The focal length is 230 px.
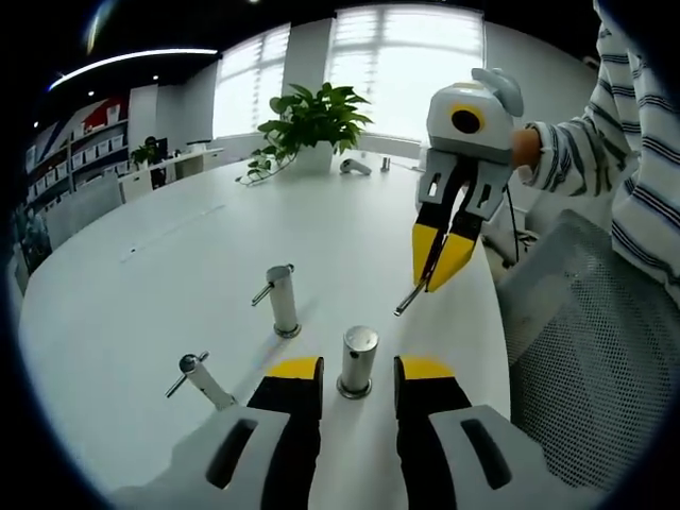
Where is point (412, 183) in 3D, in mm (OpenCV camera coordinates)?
(220, -293, 804)

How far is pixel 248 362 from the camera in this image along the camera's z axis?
15.9 centimetres

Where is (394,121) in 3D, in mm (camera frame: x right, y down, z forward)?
(414, -1452, 2012)

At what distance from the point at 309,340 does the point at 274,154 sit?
66.7 cm

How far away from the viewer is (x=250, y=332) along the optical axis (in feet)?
0.61

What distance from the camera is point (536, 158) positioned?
7.26 inches

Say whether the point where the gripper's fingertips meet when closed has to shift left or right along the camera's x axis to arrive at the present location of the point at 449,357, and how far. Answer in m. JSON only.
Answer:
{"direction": "right", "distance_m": 0.084}

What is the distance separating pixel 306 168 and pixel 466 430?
2.745 feet

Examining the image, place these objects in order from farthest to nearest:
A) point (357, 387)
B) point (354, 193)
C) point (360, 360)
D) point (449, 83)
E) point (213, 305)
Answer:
point (449, 83)
point (354, 193)
point (213, 305)
point (357, 387)
point (360, 360)

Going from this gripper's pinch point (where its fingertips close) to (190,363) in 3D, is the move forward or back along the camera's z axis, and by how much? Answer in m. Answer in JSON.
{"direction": "back", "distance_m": 0.028}

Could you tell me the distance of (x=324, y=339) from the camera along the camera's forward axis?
19.2cm

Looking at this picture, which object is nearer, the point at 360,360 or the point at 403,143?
the point at 360,360

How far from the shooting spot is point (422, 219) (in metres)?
0.17

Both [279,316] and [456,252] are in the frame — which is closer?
[456,252]

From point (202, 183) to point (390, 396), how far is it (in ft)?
2.91

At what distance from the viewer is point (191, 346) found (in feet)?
0.52

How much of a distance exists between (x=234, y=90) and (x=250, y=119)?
0.70 meters

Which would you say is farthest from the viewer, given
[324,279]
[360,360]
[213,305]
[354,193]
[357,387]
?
[354,193]

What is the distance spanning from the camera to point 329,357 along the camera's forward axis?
0.578 ft

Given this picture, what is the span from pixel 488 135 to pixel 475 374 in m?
0.20

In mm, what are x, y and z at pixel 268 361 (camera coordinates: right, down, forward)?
(-72, 85, 164)

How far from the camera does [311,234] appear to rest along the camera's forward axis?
14.34 inches

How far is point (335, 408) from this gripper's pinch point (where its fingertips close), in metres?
0.06

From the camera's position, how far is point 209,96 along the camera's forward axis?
248.0cm

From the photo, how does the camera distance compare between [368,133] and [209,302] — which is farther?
[368,133]

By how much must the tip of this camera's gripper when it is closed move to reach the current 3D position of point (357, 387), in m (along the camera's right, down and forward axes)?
(-0.002, 0.031, 0.024)

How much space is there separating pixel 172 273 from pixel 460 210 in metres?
0.35
